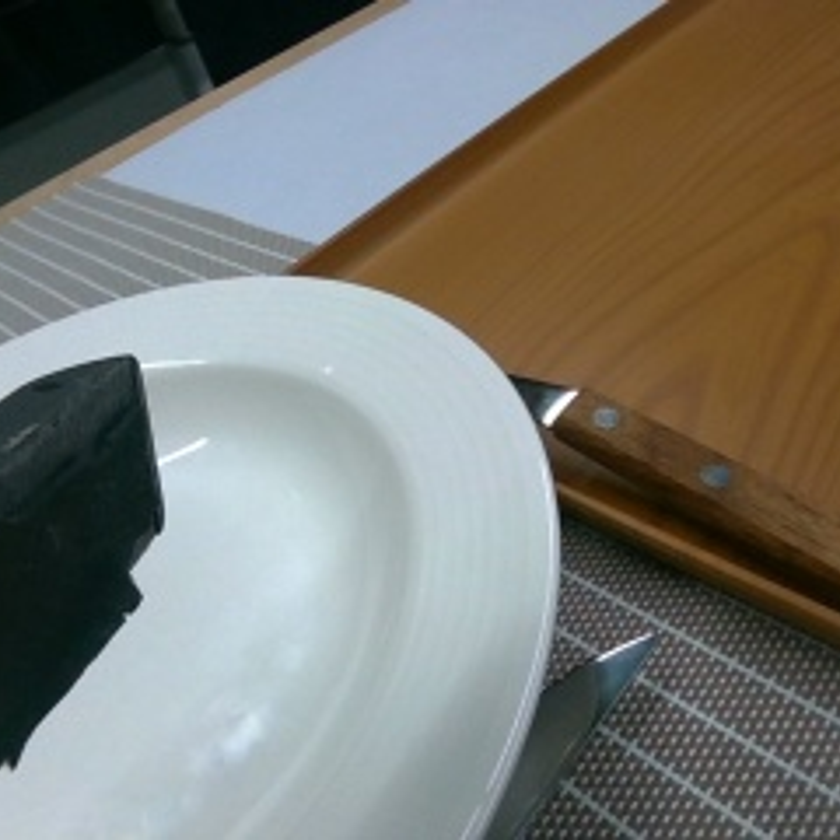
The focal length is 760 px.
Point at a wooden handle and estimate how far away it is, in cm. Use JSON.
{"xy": [831, 565], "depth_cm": 13.8}
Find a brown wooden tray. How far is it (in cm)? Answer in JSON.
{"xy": [820, 194], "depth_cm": 24.8}
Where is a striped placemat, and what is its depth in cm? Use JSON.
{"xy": [768, 743], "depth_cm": 13.4}
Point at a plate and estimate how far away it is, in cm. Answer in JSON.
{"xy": [299, 705], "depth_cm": 15.1}
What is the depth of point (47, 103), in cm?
175.6
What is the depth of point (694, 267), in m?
0.233
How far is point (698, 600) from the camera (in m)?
0.157
